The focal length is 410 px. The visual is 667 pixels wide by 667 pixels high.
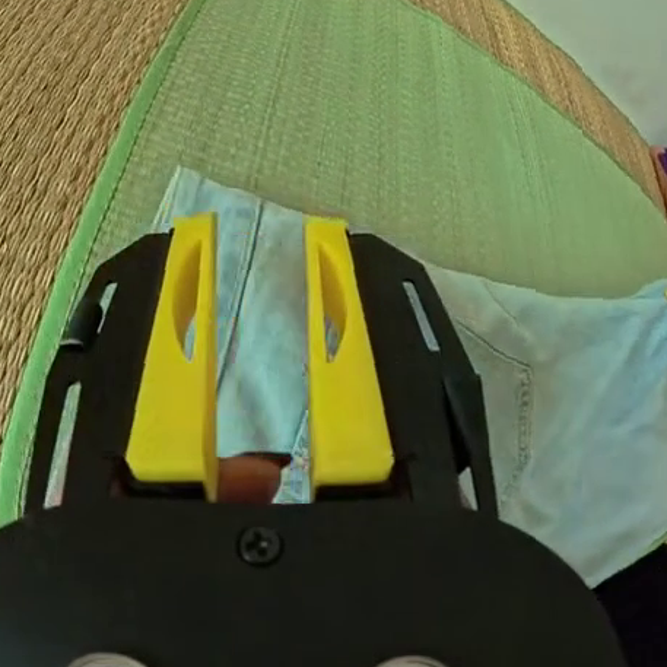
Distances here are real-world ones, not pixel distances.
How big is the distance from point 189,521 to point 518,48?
962 mm

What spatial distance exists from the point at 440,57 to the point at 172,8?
1.317 feet

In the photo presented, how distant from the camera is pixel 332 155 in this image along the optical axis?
0.37 m

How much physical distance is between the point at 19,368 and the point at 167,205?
0.16 meters

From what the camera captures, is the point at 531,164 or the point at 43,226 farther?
the point at 531,164

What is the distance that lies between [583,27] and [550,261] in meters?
0.75

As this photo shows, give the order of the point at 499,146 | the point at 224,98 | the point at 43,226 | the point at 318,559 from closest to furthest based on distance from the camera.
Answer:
the point at 318,559
the point at 43,226
the point at 224,98
the point at 499,146

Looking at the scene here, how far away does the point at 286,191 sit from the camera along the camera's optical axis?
339 mm

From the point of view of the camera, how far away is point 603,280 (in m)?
0.63

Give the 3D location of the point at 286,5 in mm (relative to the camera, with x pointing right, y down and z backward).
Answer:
(-43, -392, -388)

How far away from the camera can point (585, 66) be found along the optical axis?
0.86m

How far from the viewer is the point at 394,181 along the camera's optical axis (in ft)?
1.35

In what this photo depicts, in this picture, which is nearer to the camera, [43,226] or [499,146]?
[43,226]

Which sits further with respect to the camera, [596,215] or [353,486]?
[596,215]

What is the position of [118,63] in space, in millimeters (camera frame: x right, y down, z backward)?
(-187, -234, -275)

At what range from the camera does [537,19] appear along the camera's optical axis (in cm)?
76.5

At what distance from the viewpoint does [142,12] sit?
0.957ft

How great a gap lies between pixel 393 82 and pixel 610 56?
2.879 feet

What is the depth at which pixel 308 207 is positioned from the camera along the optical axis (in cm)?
34.7

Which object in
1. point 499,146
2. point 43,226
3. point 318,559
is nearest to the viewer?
point 318,559

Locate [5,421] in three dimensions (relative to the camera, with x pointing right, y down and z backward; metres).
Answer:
(-0.197, 0.066, -0.202)

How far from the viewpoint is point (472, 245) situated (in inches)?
18.39

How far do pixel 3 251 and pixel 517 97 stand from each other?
30.48 inches
